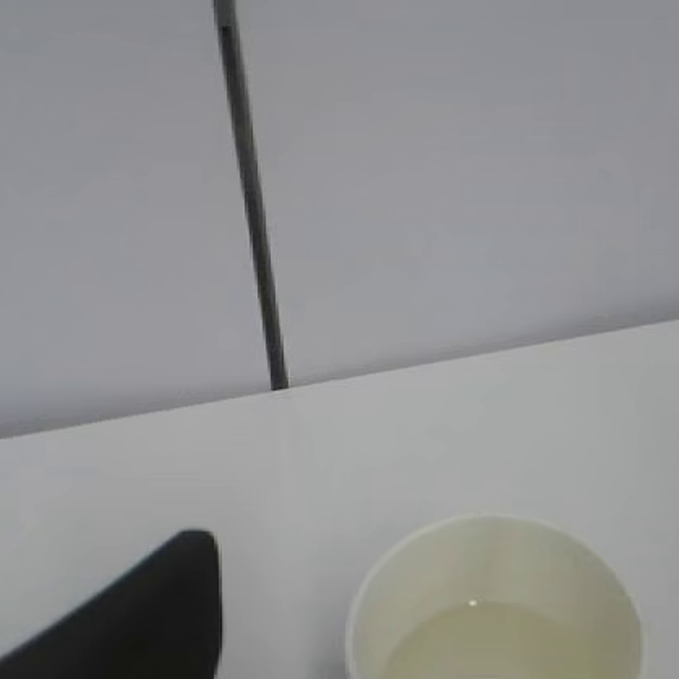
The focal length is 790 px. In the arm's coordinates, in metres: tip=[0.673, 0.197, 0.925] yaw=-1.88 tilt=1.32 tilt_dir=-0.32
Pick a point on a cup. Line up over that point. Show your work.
Cup: pixel (495, 636)
Where the gripper would land: below the image
Error right in the image: about 0.014 m
Error up in the image: about 0.072 m
Image right, in the arm's axes = (cos(yaw), sin(yaw)) = (cos(-1.88), sin(-1.88)) = (-0.304, -0.953)
Image up, in the arm's axes = (-sin(yaw), cos(yaw)) = (0.953, -0.304)
Move = error right * image right + error up * image up = 0.014 * (-0.304, -0.953) + 0.072 * (0.953, -0.304) = (0.064, -0.035) m
Goal = tip + move = (0.673, 0.197) + (0.064, -0.035) = (0.737, 0.162) m
Length of the move = sqrt(0.064^2 + (-0.035)^2) = 0.073 m
Lined up before moving (within 0.02 m)? 0.073 >= 0.02, so no
